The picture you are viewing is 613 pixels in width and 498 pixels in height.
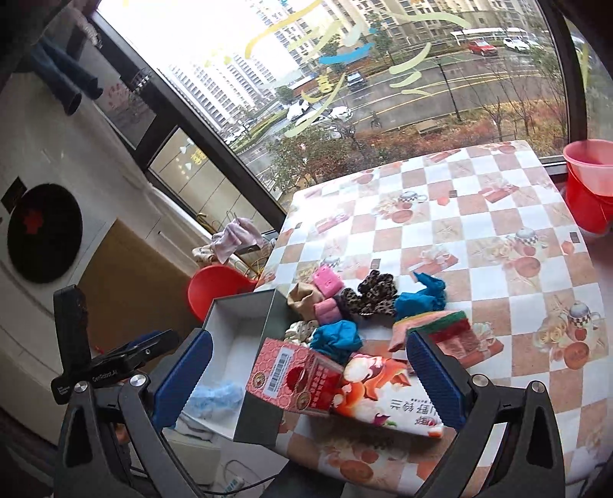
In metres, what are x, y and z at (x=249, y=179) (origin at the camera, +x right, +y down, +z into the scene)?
(-0.316, -0.444, 1.185)

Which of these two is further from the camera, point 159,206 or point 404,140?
point 159,206

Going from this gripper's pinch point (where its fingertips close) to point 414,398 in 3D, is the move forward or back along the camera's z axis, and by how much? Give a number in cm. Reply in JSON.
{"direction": "forward", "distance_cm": 9.5}

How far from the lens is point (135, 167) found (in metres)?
1.070

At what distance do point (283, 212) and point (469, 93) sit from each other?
3.853 ft

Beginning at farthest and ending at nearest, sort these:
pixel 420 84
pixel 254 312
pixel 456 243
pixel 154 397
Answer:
pixel 420 84
pixel 254 312
pixel 456 243
pixel 154 397

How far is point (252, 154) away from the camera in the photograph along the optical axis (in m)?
1.095

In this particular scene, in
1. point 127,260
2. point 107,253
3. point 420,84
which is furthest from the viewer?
point 127,260

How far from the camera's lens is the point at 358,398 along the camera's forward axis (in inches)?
10.33

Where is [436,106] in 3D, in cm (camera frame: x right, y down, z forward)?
(49.4, -60.7, 67.1)

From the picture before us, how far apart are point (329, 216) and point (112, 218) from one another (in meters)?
1.266

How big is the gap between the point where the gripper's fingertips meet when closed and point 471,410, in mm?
93

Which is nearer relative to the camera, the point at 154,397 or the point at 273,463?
the point at 154,397

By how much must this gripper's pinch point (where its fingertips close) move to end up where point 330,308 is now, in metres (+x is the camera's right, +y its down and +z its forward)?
(0.035, 0.041, 0.266)

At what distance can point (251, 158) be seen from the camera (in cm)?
111.7

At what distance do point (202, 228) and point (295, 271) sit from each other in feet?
3.908

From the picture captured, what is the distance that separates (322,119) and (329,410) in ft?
3.259

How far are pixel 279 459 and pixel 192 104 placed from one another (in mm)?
1733

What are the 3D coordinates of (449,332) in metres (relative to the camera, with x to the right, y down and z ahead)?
(0.168, 0.084, 0.239)

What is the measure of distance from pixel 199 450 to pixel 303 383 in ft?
4.032

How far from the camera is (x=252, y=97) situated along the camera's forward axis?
82.4 centimetres

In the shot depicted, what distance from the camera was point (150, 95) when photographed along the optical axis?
751 mm

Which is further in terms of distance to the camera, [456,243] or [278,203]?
[278,203]

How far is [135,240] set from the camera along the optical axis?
851mm

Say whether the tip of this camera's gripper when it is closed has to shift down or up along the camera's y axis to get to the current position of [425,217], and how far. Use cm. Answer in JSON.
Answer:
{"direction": "up", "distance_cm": 13.4}

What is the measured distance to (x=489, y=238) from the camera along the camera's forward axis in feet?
1.118

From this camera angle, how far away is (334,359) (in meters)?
0.356
